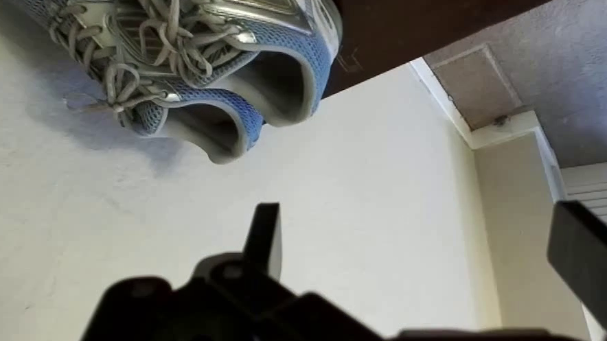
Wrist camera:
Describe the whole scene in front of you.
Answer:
A pair of blue, grey and silver running shoes sits at the upper left, next to a dark brown surface and a large pale wall. The view is tilted, with white trim and a greyish surface toward the upper right. Black gripper parts show at the bottom and right edges.
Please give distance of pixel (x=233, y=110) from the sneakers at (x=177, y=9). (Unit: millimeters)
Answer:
approximately 118 millimetres
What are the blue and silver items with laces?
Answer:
A pair of sneakers
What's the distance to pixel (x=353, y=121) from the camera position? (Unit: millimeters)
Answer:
approximately 982 millimetres
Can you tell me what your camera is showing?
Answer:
My camera shows a pair of lace-up athletic shoes beside a pale wall, with dark gripper parts along the bottom and right edges.
